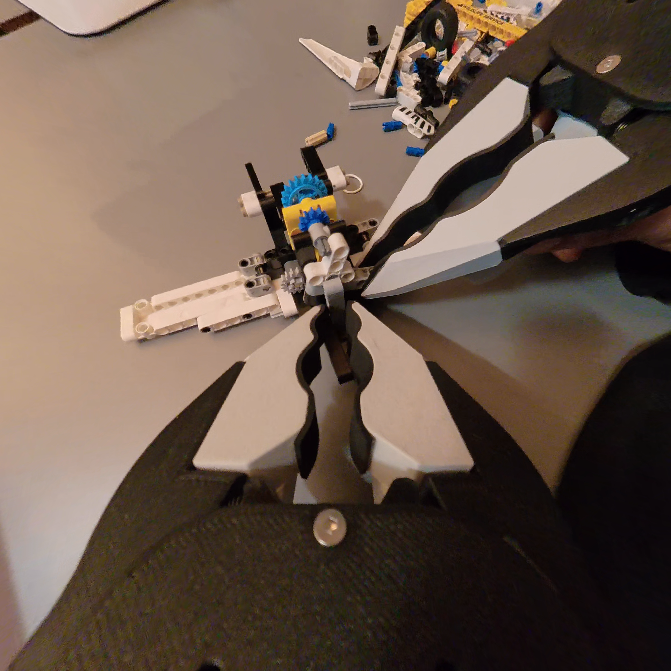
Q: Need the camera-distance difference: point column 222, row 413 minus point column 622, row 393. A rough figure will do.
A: -7 cm
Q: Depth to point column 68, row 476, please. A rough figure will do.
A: 14 cm
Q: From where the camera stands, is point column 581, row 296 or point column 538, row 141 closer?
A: point column 538, row 141
